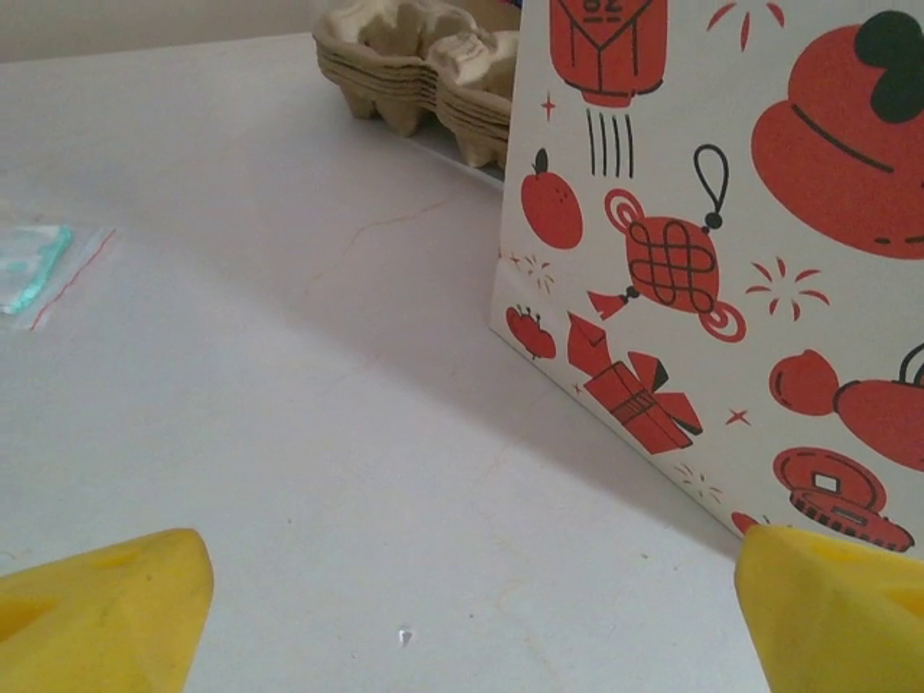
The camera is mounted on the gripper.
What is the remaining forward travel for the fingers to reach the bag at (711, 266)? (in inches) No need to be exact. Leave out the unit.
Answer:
4
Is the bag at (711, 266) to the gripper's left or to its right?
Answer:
right
